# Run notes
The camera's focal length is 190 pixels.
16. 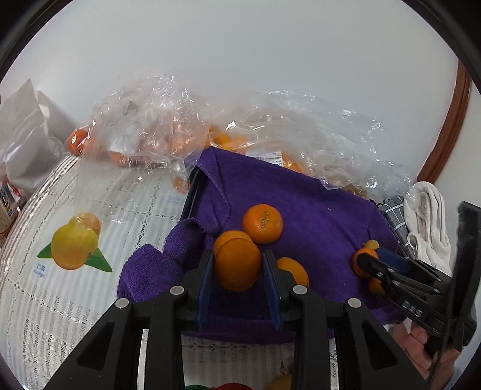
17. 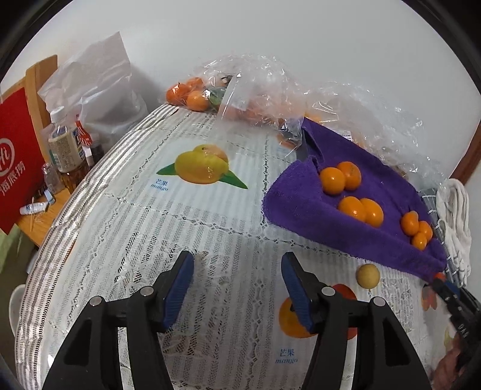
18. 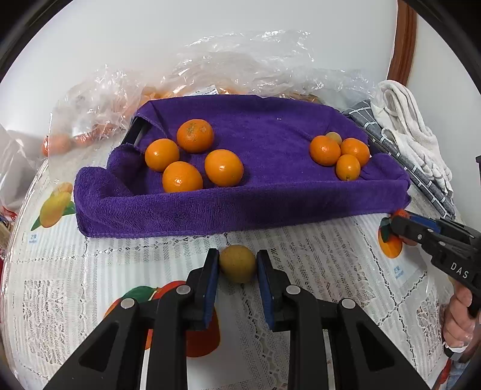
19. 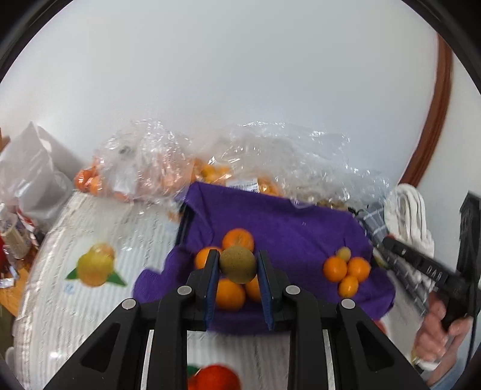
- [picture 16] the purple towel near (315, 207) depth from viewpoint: 27cm
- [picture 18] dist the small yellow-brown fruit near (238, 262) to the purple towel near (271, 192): 5cm
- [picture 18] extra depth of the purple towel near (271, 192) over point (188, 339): 3cm
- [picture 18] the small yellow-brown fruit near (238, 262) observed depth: 11cm
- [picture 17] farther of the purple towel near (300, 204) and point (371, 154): Point (371, 154)
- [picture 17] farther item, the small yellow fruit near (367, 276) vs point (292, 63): Point (292, 63)
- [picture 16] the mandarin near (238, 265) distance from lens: 11cm
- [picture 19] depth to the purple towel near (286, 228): 31cm
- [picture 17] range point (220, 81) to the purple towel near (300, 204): 22cm
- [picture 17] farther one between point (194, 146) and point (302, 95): Point (302, 95)
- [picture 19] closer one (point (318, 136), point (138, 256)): Point (138, 256)
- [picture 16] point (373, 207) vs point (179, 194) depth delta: 8cm
